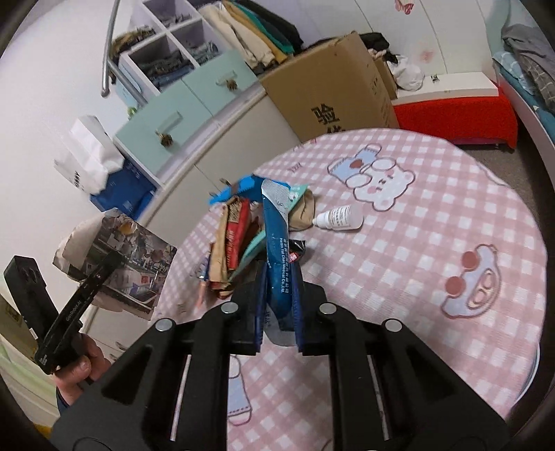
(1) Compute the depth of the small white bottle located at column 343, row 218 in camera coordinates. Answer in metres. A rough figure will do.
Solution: It's roughly 0.21 metres from the lens.
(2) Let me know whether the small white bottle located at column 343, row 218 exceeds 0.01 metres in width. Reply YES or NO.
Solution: YES.
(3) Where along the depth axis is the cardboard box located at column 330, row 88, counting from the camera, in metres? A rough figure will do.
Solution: 0.74 metres.
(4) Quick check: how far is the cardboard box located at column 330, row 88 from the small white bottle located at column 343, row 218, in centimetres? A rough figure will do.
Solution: Around 75 centimetres.
